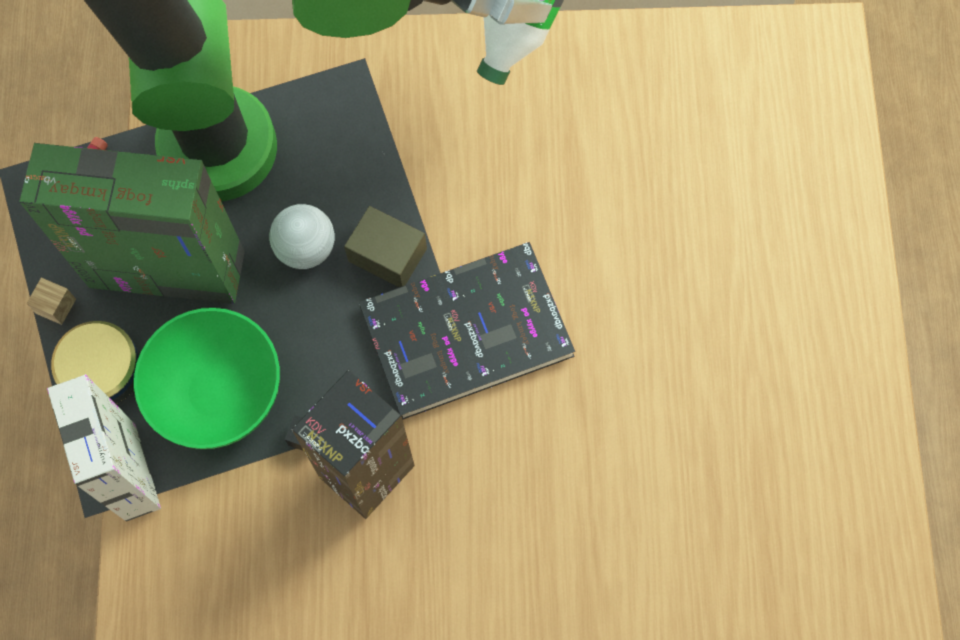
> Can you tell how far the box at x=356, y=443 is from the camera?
Depth: 4.0 feet.
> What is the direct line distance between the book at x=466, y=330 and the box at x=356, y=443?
Best guess: 0.8 feet.
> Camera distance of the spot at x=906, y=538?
Depth: 4.5 feet.
